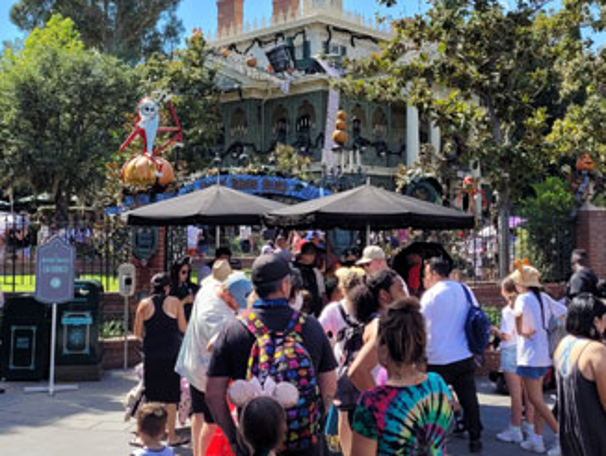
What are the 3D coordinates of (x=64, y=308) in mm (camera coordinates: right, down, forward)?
(-3206, 1062, 10606)

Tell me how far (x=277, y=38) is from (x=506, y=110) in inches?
1141

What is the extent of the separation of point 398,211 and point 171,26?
111 feet

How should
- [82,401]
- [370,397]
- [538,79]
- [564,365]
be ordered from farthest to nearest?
[538,79], [82,401], [564,365], [370,397]

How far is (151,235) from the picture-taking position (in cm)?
1323

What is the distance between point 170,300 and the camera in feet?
23.6

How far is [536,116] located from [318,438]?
13439 millimetres

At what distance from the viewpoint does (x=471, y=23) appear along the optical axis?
15815 mm

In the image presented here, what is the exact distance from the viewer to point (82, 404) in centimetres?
933

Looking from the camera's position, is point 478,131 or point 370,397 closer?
point 370,397

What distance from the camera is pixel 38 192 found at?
3234cm

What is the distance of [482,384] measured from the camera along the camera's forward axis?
36.8 feet

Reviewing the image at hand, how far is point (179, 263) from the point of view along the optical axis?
25.6 feet

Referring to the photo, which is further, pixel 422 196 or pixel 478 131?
pixel 422 196

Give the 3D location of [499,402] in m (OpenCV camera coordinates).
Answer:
(2.38, 2.11, 9.86)

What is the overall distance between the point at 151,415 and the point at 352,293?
1987 millimetres

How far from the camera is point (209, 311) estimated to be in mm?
6165

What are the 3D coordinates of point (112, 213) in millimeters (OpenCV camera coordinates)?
(-3419, -275, 14053)

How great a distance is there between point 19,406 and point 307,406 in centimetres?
615

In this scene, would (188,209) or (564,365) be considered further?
(188,209)

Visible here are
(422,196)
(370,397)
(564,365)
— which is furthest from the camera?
(422,196)

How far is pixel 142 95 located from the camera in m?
30.9

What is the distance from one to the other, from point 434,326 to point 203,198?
4816mm
